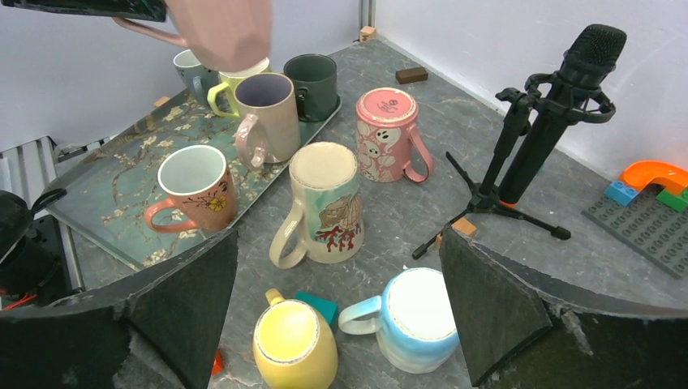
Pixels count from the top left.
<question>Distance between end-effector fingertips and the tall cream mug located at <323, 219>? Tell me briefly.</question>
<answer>The fingertips are 24.1 centimetres from the tall cream mug located at <323, 219>.</answer>
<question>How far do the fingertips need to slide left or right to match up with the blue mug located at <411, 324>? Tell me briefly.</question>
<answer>My estimate is 6.4 centimetres right.</answer>
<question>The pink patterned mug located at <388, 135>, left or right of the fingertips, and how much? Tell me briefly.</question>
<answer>Approximately 6.3 centimetres right.</answer>
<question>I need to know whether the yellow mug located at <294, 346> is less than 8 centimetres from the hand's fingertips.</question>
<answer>no</answer>
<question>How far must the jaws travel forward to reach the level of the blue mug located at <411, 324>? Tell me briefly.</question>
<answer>About 2.8 centimetres, forward only.</answer>
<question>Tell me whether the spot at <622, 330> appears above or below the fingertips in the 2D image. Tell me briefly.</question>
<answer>The spot at <622, 330> appears below the fingertips in the 2D image.</answer>
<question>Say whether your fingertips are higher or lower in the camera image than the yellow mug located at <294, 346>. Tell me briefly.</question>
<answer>The fingertips are higher in the camera image.</answer>
